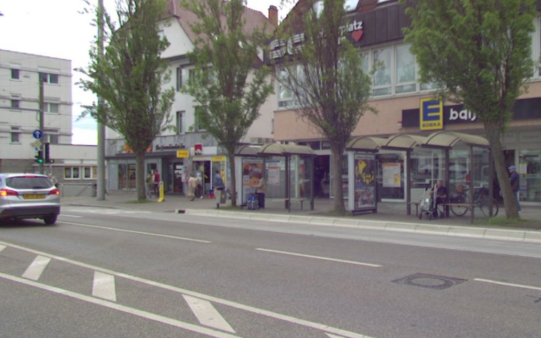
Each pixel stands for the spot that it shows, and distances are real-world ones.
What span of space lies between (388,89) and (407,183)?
6.79m

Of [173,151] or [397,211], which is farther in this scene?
[173,151]

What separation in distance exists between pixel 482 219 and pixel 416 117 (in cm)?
667

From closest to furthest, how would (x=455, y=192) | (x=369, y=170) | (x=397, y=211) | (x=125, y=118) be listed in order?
1. (x=455, y=192)
2. (x=369, y=170)
3. (x=397, y=211)
4. (x=125, y=118)

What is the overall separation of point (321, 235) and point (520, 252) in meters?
4.93

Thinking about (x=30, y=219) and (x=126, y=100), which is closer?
(x=30, y=219)

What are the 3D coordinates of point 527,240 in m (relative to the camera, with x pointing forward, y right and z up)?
(11.89, 6.08, -1.65)

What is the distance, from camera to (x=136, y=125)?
2912 cm

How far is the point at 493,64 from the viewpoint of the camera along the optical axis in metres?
13.7

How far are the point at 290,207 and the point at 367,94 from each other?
5.22m

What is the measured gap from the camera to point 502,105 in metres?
14.2

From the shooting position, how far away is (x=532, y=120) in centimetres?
1837

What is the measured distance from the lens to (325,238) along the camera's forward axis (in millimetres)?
12561

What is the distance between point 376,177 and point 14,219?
1158 cm

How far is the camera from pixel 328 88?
18880 millimetres

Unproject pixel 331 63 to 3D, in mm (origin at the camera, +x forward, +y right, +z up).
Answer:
(18658, 2206, 3710)

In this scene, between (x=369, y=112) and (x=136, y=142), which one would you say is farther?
(x=136, y=142)

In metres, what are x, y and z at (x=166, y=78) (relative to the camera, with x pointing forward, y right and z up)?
(37.58, -7.20, 6.20)

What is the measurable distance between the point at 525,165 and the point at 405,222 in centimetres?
794

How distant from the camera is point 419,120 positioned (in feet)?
70.8

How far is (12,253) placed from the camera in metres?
9.92

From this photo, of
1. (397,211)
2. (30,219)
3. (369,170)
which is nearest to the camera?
(30,219)

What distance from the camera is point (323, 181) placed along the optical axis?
96.2ft
